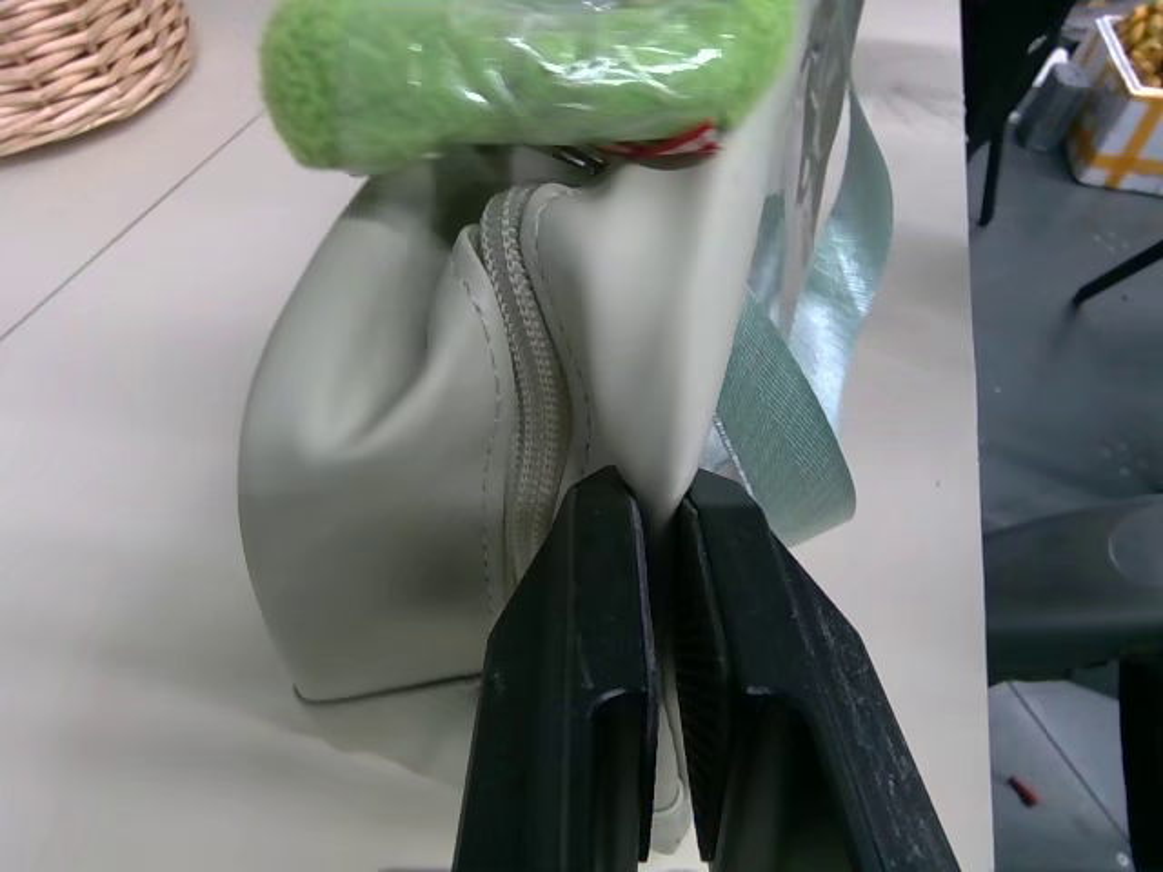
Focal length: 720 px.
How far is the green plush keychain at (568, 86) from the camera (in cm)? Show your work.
Actual size ~ 6.5 cm
Endpoints: (264, 86), (767, 86)
Apparent size = 767 - 264 = 503 px
Depth = focal length * actual size / apparent size = 720 * 6.5 / 503 = 9.3 cm
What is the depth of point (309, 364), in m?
0.105
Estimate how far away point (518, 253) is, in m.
0.099
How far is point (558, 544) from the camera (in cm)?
7.3
